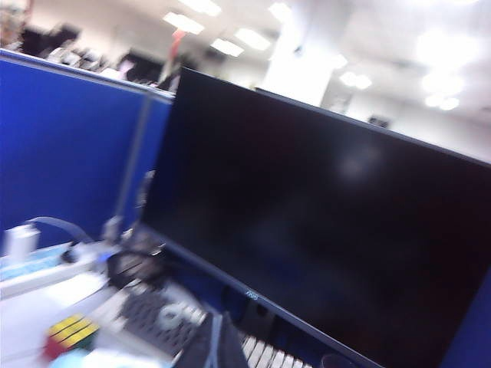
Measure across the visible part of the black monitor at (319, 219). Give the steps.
Physical size ≈ 34.7 cm
Edges: (290, 313), (352, 120)
Size in the image = √((352 - 290)² + (313 - 120)²) = 203 px
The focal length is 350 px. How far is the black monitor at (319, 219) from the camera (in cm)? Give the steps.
Depth = focal length · physical size / size in the image = 350 · 34.7 / 203 = 59.8 cm
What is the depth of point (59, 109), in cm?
77.1
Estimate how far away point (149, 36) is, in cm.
553.1
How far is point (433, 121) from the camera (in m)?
5.23
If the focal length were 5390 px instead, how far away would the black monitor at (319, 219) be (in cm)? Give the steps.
Depth = focal length · physical size / size in the image = 5390 · 34.7 / 203 = 921.3 cm
